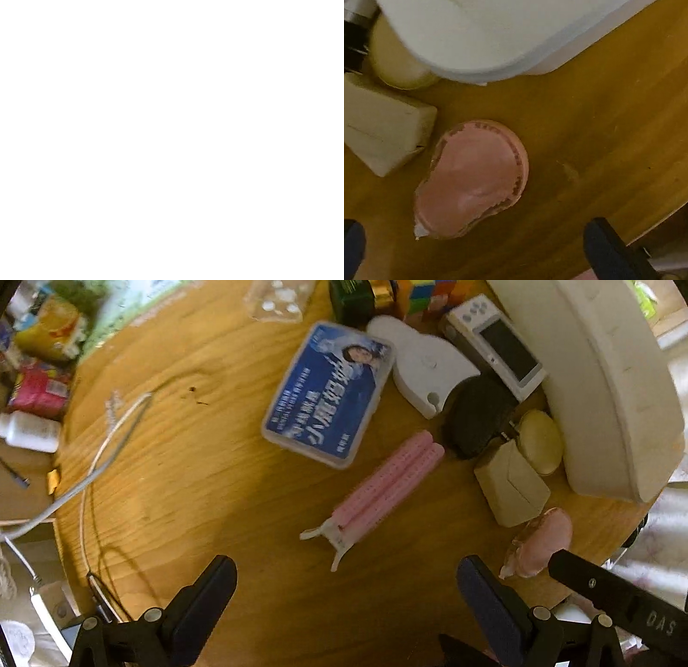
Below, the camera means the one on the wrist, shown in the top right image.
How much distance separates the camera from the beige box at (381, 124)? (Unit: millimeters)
136 mm

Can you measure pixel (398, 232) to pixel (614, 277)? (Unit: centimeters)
13.9 cm

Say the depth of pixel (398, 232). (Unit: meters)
0.170 m

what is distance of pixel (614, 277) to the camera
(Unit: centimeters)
8.7 cm

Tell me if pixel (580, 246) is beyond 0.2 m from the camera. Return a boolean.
false

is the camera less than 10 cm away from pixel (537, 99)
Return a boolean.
false

